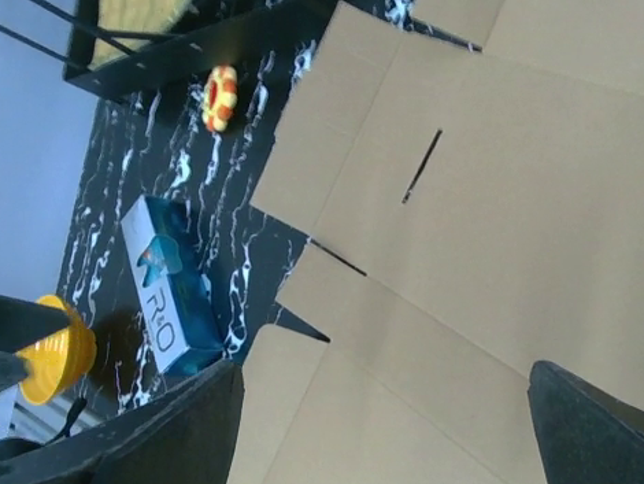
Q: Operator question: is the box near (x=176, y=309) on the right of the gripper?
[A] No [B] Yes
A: [A] No
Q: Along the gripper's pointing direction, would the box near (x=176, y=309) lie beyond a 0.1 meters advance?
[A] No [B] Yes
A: [B] Yes
